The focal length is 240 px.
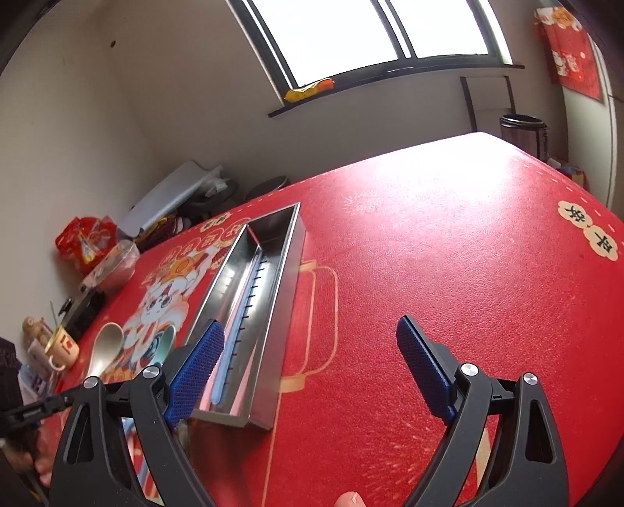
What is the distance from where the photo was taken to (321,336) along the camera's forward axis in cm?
19.4

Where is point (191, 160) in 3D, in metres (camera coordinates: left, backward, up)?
(0.687, -1.225, 0.585)

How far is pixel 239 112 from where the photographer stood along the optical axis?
1.050 meters

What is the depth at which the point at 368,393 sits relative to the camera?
14.0 centimetres

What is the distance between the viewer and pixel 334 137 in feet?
3.605

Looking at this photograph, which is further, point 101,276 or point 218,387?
point 101,276

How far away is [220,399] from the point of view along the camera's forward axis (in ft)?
0.577

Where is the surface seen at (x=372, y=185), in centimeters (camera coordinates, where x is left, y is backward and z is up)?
(-10.8, -37.9, 12.4)

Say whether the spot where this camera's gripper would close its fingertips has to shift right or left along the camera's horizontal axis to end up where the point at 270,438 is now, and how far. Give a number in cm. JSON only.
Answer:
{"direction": "left", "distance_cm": 2.8}

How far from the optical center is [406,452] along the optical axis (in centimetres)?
9.7

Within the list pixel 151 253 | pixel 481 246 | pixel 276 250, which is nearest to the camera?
pixel 481 246

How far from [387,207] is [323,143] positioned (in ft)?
3.162

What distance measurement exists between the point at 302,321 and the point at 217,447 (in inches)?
5.42

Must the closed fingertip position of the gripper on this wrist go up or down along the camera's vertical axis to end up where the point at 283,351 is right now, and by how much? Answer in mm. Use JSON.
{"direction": "down", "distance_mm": 41}

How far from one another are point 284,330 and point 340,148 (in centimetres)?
113.3

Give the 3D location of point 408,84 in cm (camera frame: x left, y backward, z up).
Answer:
(-49.3, -87.8, 85.6)

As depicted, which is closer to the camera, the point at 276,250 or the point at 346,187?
the point at 276,250

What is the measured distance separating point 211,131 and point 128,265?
91.7 centimetres

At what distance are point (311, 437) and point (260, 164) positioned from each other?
50.64 inches

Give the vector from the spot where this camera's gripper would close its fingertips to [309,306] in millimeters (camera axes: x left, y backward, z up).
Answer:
(-1, -98, -8)

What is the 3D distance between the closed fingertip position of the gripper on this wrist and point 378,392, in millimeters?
69

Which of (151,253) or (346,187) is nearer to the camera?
(346,187)

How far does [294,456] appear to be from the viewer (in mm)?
120

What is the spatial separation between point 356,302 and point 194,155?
4.547 ft

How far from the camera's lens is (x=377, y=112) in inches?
39.03

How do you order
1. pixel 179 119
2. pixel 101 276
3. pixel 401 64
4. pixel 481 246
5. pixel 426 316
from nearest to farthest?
pixel 426 316 < pixel 481 246 < pixel 101 276 < pixel 401 64 < pixel 179 119

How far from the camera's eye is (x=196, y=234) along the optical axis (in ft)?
1.893
